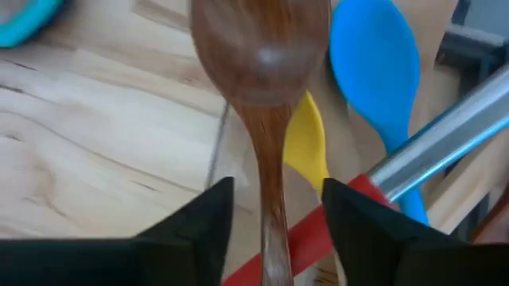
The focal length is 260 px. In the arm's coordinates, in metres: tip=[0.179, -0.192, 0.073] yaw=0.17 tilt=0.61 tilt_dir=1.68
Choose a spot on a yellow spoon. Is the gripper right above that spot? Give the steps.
Yellow spoon: at (306, 147)
Spot straight below the gripper: (277, 189)
Error right in the picture ≈ 0.016 m
Error up in the picture ≈ 0.022 m
Picture right, in the arm's axes = (cos(yaw), sin(yaw)) = (cos(0.17), sin(0.17)) = (0.986, 0.169)
Picture up, in the arm's axes = (-sin(yaw), cos(yaw)) = (-0.169, 0.986)
Move = error right × picture right + error up × picture up = 0.016 × (0.986, 0.169) + 0.022 × (-0.169, 0.986) = (0.012, 0.024) m
Target = tip + move = (0.179, -0.192) + (0.012, 0.024) = (0.191, -0.168) m
Distance to move = √(0.012² + 0.024²) = 0.027 m
Lined up (within 0.02 m)? 0.027 ≥ 0.02, so no
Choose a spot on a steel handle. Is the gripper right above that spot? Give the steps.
Steel handle: at (445, 143)
Spot straight below the gripper: (277, 189)
Error right in the picture ≈ 0.070 m
Error up in the picture ≈ 0.017 m
Picture right, in the arm's axes = (cos(yaw), sin(yaw)) = (cos(0.17), sin(0.17)) = (0.986, 0.169)
Picture up, in the arm's axes = (-sin(yaw), cos(yaw)) = (-0.169, 0.986)
Move = error right × picture right + error up × picture up = 0.070 × (0.986, 0.169) + 0.017 × (-0.169, 0.986) = (0.066, 0.029) m
Target = tip + move = (0.179, -0.192) + (0.066, 0.029) = (0.245, -0.163) m
Distance to move = √(0.066² + 0.029²) = 0.072 m
Lined up (within 0.02 m)? 0.072 ≥ 0.02, so no
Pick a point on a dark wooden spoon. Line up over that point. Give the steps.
Dark wooden spoon: at (266, 87)
Spot straight below the gripper: (277, 189)
Error right in the picture ≈ -0.005 m
Error up in the picture ≈ 0.042 m
Picture right, in the arm's axes = (cos(yaw), sin(yaw)) = (cos(0.17), sin(0.17)) = (0.986, 0.169)
Picture up, in the arm's axes = (-sin(yaw), cos(yaw)) = (-0.169, 0.986)
Move = error right × picture right + error up × picture up = -0.005 × (0.986, 0.169) + 0.042 × (-0.169, 0.986) = (-0.012, 0.041) m
Target = tip + move = (0.179, -0.192) + (-0.012, 0.041) = (0.167, -0.151) m
Distance to move = √((-0.012)² + 0.041²) = 0.043 m
Lined up before moving (within 0.02 m)? 0.043 ≥ 0.02, so no
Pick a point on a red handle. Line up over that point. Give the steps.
Red handle: at (306, 230)
Spot straight below the gripper: (277, 189)
Error right in the picture ≈ 0.016 m
Error up in the picture ≈ -0.019 m
Picture right, in the arm's axes = (cos(yaw), sin(yaw)) = (cos(0.17), sin(0.17)) = (0.986, 0.169)
Picture up, in the arm's axes = (-sin(yaw), cos(yaw)) = (-0.169, 0.986)
Move = error right × picture right + error up × picture up = 0.016 × (0.986, 0.169) + (-0.019) × (-0.169, 0.986) = (0.019, -0.016) m
Target = tip + move = (0.179, -0.192) + (0.019, -0.016) = (0.198, -0.208) m
Distance to move = √(0.019² + (-0.016)²) = 0.025 m
Lined up before moving (within 0.02 m)? 0.025 ≥ 0.02, so no
